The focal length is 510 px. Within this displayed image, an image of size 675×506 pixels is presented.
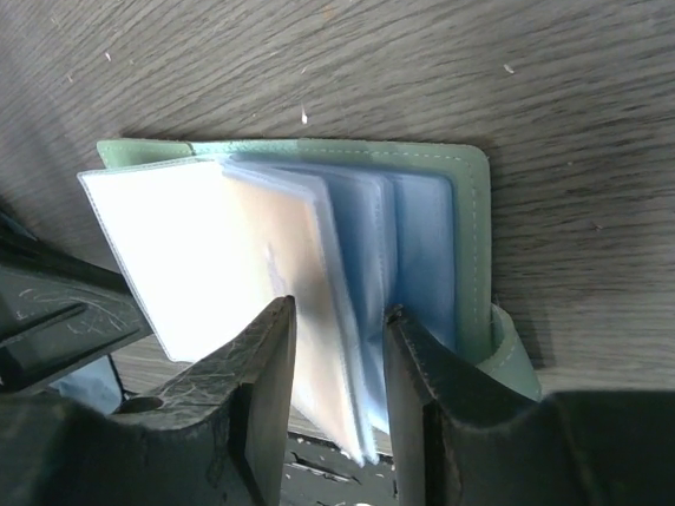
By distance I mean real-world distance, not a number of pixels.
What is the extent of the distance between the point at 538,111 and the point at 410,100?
0.101 ft

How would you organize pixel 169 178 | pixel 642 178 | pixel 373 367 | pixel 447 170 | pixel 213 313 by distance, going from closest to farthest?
pixel 642 178
pixel 447 170
pixel 373 367
pixel 169 178
pixel 213 313

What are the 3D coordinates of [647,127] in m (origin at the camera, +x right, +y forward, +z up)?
(0.059, 0.095, 0.024)

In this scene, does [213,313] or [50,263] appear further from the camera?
[50,263]

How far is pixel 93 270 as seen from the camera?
0.762 ft

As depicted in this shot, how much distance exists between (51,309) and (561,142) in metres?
0.209

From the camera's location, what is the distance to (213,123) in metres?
0.171

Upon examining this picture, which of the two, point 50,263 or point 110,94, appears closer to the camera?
point 110,94

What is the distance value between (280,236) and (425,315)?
2.00 inches

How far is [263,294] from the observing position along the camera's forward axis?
7.05 inches

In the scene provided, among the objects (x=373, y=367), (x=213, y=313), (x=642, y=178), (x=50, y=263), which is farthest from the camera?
(x=50, y=263)

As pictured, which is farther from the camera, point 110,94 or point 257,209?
point 110,94

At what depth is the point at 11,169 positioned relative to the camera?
29.3 cm

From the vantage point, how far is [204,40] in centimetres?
15.7

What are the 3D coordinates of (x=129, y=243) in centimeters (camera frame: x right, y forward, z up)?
(-7.8, 19.3, 0.4)

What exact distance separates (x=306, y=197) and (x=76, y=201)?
17.2 cm

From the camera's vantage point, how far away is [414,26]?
0.378 feet

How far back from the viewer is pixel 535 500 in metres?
0.039

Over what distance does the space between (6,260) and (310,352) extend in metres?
0.137

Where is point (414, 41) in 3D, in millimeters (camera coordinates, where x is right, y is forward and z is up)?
(18, 117, 49)

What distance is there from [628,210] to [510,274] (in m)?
0.032

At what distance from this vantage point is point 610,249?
0.360 ft

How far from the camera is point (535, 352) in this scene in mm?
133
